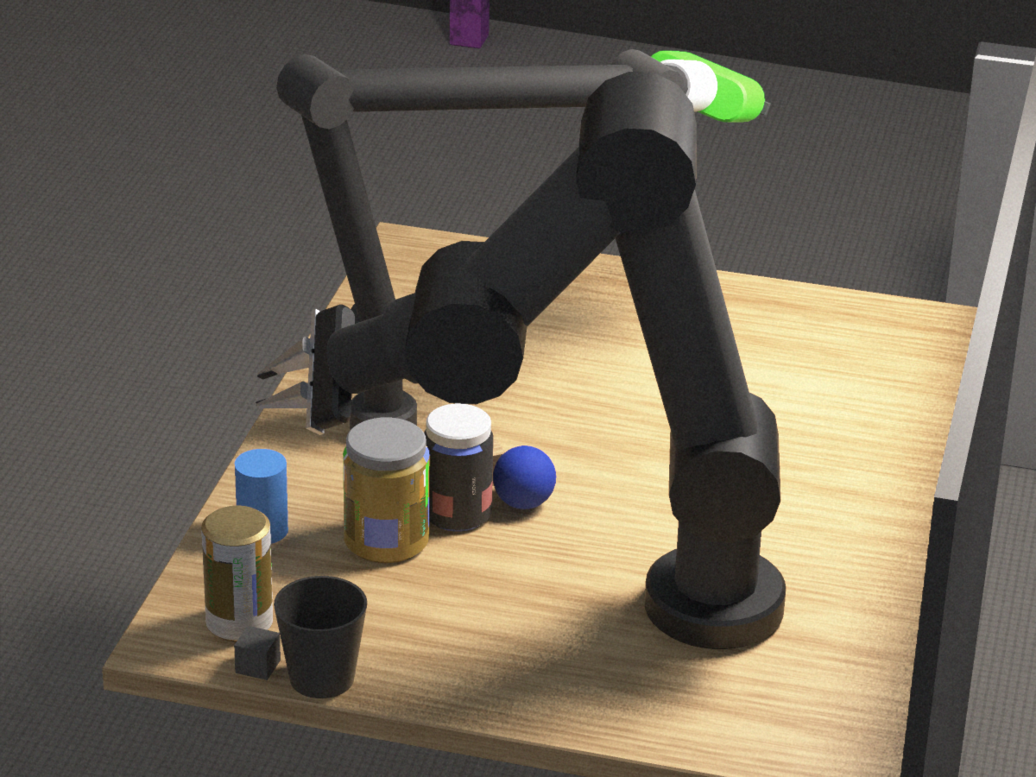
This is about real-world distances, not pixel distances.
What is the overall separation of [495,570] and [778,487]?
1.140 feet

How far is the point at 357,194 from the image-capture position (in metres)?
2.893

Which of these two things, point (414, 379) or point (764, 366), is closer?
point (414, 379)

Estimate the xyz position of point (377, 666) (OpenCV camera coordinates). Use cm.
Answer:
(-13.6, 26.9, 274.0)

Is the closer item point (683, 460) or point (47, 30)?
point (683, 460)

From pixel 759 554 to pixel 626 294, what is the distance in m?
0.642

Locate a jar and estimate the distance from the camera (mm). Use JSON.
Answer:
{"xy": [459, 466], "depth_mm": 2885}

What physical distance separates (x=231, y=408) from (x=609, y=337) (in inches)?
56.80

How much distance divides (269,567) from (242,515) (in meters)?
0.058

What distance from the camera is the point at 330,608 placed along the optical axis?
8.926 feet

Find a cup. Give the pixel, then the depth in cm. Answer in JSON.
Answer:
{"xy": [320, 633], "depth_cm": 263.8}

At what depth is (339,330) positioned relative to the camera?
2.647m

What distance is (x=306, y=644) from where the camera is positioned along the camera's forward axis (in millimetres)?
2649

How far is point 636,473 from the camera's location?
303.5 cm

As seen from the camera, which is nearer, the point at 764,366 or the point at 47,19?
the point at 764,366

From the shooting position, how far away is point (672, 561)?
2.838 meters

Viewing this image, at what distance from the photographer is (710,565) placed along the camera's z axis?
2.753 meters

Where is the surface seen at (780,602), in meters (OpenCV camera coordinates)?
(0.260, 0.211, 2.789)

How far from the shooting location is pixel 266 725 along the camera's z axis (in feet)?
12.824
